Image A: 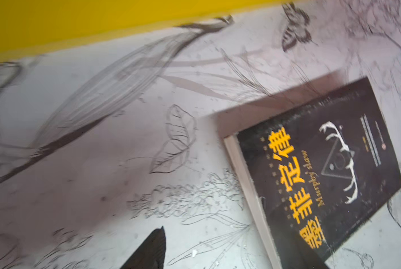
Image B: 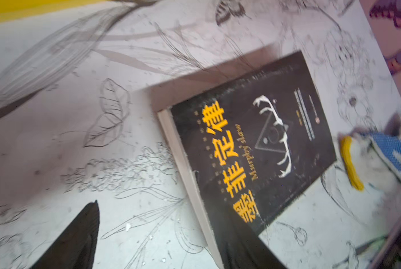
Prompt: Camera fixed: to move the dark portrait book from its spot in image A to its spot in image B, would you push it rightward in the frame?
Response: no

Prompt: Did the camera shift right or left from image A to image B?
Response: right

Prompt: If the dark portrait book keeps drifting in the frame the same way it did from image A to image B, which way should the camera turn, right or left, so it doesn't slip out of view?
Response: left

